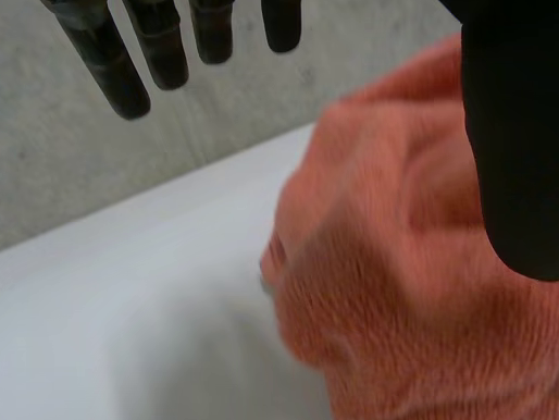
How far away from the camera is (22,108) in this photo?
1.719 feet

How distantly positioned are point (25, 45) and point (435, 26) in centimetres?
67.0

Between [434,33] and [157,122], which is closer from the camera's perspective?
[157,122]

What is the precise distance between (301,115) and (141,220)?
33.1 cm

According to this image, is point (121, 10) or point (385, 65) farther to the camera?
point (385, 65)

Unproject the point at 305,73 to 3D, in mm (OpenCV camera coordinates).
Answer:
(42, -220, 685)

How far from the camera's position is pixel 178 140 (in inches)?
24.35

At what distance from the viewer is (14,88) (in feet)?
1.693

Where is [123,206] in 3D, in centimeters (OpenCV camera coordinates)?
(-20.4, -0.5, 56.7)

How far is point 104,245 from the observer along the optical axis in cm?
44.4

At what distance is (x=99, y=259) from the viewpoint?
1.340ft

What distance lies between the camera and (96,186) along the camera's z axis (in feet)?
1.908

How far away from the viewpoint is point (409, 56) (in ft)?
2.529

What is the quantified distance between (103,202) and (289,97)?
32.1 cm

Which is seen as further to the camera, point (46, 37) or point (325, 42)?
point (325, 42)

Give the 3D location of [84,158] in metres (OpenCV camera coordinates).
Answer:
(-0.256, -0.068, 0.567)

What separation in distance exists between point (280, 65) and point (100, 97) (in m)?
0.266

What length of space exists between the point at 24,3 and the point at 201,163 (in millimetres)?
284

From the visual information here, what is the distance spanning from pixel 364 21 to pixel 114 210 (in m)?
0.504

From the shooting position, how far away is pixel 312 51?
2.241 feet

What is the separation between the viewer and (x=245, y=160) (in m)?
0.599
